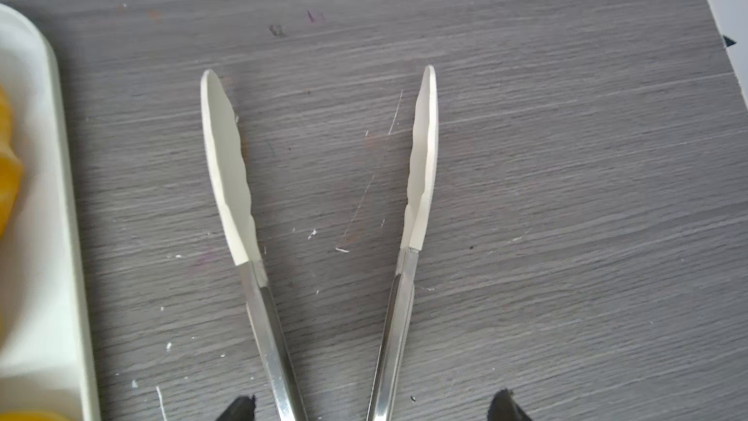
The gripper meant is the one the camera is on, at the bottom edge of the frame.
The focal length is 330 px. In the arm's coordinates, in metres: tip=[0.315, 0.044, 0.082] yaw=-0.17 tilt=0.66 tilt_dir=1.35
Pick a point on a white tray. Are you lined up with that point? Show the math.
White tray: at (38, 374)
Going straight down, the gripper lands at: (365, 362)
Offset right in the image ≈ -0.151 m
Offset up in the image ≈ -0.001 m
Image right, in the arm's axes = (cos(yaw), sin(yaw)) = (cos(-0.17), sin(-0.17)) = (0.986, -0.169)
Image up, in the arm's axes = (-sin(yaw), cos(yaw)) = (0.169, 0.986)
Move = offset right × image right + offset up × image up = -0.151 × (0.986, -0.169) + (-0.001) × (0.169, 0.986) = (-0.149, 0.025) m
Target = tip + move = (0.315, 0.044) + (-0.149, 0.025) = (0.166, 0.069) m
Length of the move = √((-0.149)² + 0.025²) = 0.151 m
Lined up (within 0.02 m)? 0.151 ≥ 0.02, so no
